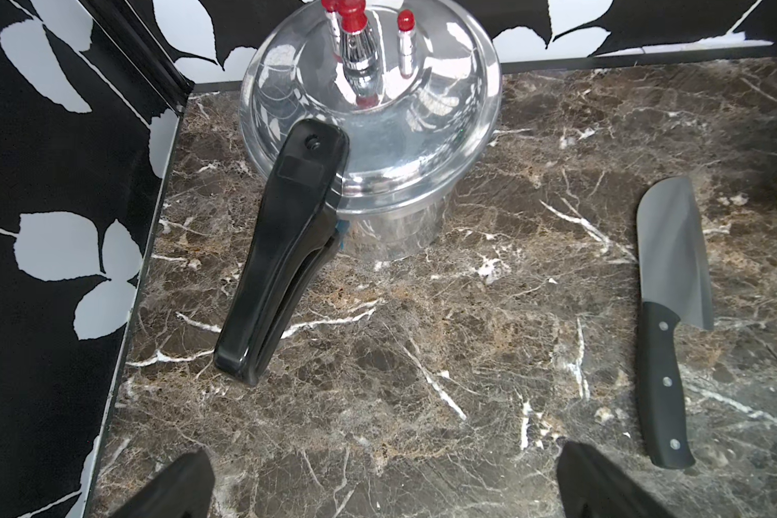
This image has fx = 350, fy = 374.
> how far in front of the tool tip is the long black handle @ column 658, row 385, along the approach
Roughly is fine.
17 centimetres along the approach axis.
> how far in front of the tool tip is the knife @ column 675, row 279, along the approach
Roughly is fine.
24 centimetres along the approach axis.
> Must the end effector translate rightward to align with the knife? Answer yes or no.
Yes.
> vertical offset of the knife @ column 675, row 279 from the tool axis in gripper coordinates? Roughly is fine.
For the arm to point straight at the knife @ column 675, row 279, its up/down shift in the gripper's frame is 7 centimetres down.
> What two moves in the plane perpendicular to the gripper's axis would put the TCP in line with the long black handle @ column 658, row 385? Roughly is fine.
The gripper should go 25 centimetres to the right and 13 centimetres down.
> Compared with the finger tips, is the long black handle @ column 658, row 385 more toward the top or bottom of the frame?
The long black handle @ column 658, row 385 is nearer the top of the frame than the finger tips.
